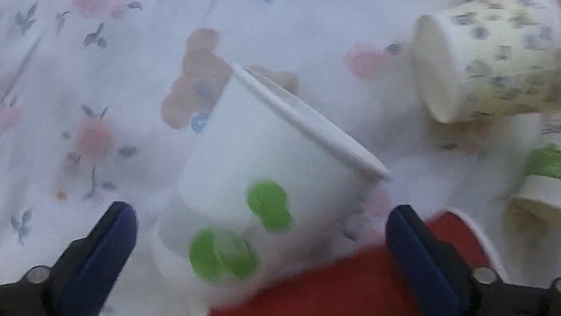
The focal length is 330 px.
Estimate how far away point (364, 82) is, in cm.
15.6
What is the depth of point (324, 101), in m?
0.156
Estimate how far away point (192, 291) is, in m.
0.107
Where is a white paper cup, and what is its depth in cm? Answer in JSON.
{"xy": [272, 172], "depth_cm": 9.2}
